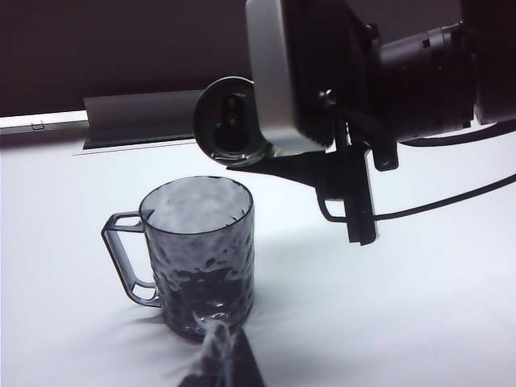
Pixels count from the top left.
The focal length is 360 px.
Could you estimate how far the dark hammered cup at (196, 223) is from the camera? No need to be exact. Reply in plain English. From the lens, the dark hammered cup is about 30 centimeters away.
How far should you strafe to line up with the dark hammered cup? No need to be exact. Reply in plain English. Relative to the jaws, the side-to-side position of the dark hammered cup is 5 centimeters left.
